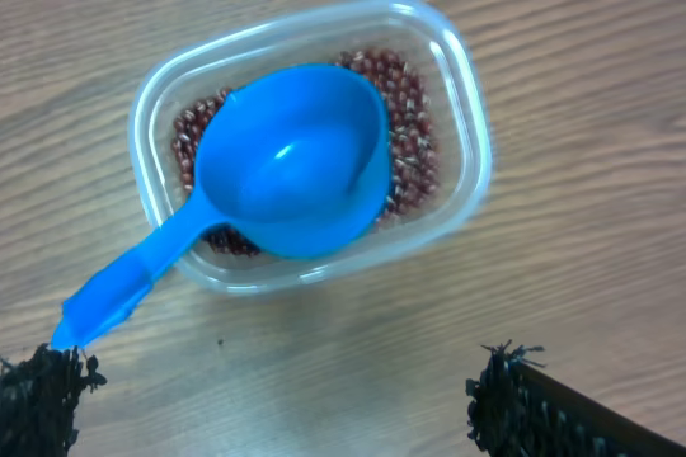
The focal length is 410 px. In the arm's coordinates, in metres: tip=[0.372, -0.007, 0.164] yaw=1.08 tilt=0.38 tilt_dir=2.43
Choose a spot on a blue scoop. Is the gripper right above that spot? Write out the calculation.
Blue scoop: at (294, 164)
Going straight down, the gripper lands at: (266, 290)
Error right in the picture ≈ 0.015 m
Error up in the picture ≈ 0.061 m
Picture right, in the arm's axes = (cos(yaw), sin(yaw)) = (cos(1.08), sin(1.08)) = (0.471, 0.882)
Picture up, in the arm's axes = (-sin(yaw), cos(yaw)) = (-0.882, 0.471)
Move = error right × picture right + error up × picture up = 0.015 × (0.471, 0.882) + 0.061 × (-0.882, 0.471) = (-0.047, 0.042) m
New position = tip + move = (0.372, -0.007) + (-0.047, 0.042) = (0.325, 0.035) m
Length of the move = √((-0.047)² + 0.042²) = 0.063 m
Lined up (within 0.02 m)? 0.063 ≥ 0.02, so no
